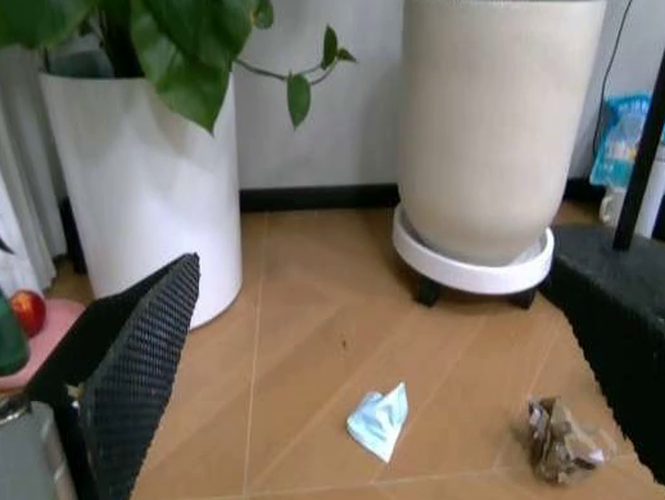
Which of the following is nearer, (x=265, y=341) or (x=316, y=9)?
(x=265, y=341)

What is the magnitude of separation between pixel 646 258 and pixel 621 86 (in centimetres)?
54.0

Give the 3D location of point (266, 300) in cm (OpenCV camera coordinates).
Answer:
(-16.0, 9.1, 100.1)

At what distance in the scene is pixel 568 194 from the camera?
4.728ft

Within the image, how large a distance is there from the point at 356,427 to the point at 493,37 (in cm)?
57.5

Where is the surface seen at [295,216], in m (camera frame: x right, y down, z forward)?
(-0.117, -0.081, 1.339)

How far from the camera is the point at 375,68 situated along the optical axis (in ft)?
4.13

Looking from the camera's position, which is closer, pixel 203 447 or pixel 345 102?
pixel 203 447

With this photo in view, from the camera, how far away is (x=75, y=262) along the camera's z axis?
3.608 feet

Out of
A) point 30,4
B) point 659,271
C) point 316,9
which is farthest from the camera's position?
point 316,9

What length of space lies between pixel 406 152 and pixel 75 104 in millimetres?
663

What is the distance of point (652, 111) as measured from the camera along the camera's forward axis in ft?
3.04

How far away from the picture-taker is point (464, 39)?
0.77 meters

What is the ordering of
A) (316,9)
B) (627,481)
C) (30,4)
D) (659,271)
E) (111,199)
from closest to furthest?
(30,4) < (627,481) < (111,199) < (659,271) < (316,9)

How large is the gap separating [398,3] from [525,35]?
1.809 ft

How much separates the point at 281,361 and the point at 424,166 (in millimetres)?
436

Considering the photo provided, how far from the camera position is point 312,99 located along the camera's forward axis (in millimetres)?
1276

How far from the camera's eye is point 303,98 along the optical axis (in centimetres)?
80.6

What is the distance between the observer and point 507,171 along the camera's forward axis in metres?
0.82

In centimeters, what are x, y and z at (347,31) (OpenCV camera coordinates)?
(4.4, -48.1, 122.1)

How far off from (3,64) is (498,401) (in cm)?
113.3

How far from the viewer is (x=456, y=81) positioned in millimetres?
802

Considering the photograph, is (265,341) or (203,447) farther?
(265,341)
